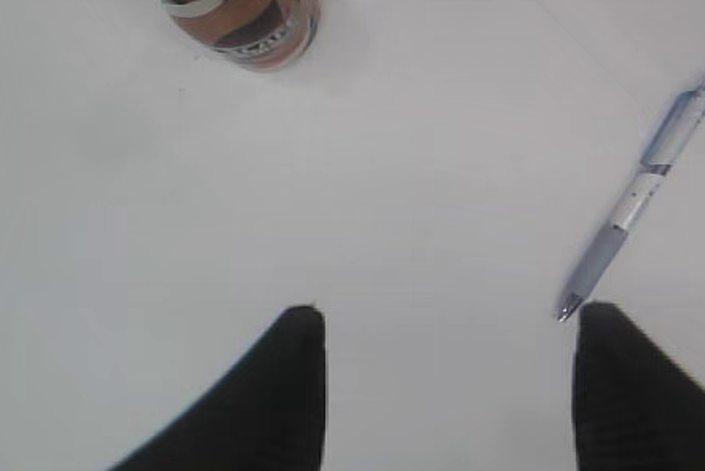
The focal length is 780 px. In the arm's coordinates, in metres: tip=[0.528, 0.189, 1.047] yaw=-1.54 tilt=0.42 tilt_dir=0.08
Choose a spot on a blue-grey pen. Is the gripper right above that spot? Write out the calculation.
Blue-grey pen: pixel (691, 107)
Going straight down, the gripper lands at: (455, 248)
Gap right in the picture ≈ 0.118 m
Gap up in the picture ≈ 0.072 m
Picture right, in the arm's axes = (cos(yaw), sin(yaw)) = (cos(-1.54), sin(-1.54)) = (0.031, -1.000)
Picture up, in the arm's axes = (-sin(yaw), cos(yaw)) = (1.000, 0.031)
Move = gap right × picture right + gap up × picture up = 0.118 × (0.031, -1.000) + 0.072 × (1.000, 0.031) = (0.076, -0.116) m
New position = tip + move = (0.528, 0.189) + (0.076, -0.116) = (0.604, 0.073) m
Length of the move = √(0.076² + (-0.116)²) = 0.139 m
Lined up (within 0.02 m)? 0.139 ≥ 0.02, so no
